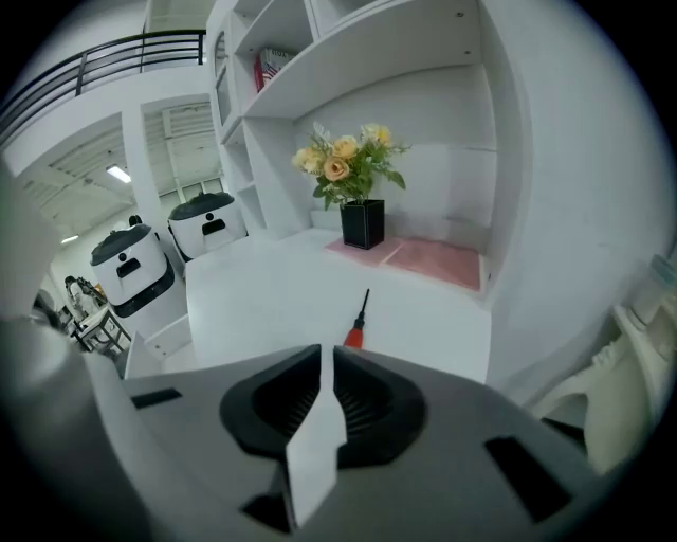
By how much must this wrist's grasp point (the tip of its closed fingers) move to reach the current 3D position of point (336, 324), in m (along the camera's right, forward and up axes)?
(0.016, 0.138, -0.032)

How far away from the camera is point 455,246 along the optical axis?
0.38 metres

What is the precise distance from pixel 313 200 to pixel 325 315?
62.1cm

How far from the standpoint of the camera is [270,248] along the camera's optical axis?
60.3cm

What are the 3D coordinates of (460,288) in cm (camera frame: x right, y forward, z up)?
(24.6, 25.5, -3.4)

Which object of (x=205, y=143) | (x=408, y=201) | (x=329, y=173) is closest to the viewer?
(x=329, y=173)

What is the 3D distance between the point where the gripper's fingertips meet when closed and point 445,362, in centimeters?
17.1

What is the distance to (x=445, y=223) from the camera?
39.7cm

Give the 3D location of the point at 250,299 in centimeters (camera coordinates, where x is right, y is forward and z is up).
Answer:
(-18.1, 33.3, -6.4)

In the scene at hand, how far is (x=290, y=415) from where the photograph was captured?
0.07 m

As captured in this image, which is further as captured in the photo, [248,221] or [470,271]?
[248,221]

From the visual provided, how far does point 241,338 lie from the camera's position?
23.9cm

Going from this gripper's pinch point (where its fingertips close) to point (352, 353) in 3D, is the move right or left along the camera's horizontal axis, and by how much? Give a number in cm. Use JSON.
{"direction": "right", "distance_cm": 2.1}

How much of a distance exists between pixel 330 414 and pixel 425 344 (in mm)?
148

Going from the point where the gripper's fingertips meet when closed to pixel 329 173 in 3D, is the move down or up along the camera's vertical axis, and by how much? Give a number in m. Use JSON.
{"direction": "up", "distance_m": 0.219}

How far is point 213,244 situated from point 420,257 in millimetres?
1276

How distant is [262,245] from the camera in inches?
25.68

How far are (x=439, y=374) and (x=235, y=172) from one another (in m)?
0.99

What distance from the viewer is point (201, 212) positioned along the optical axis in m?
0.89

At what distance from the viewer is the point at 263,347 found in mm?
220

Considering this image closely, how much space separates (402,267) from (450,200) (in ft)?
0.83

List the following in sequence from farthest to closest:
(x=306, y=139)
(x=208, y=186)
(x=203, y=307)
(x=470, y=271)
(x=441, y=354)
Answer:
(x=208, y=186)
(x=306, y=139)
(x=203, y=307)
(x=470, y=271)
(x=441, y=354)

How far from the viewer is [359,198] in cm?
35.3

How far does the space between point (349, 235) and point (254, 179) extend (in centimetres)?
43.4

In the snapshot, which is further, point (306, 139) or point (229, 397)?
point (306, 139)

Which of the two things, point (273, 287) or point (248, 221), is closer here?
point (273, 287)

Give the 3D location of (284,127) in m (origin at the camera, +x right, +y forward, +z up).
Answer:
(-0.199, 0.527, 0.602)
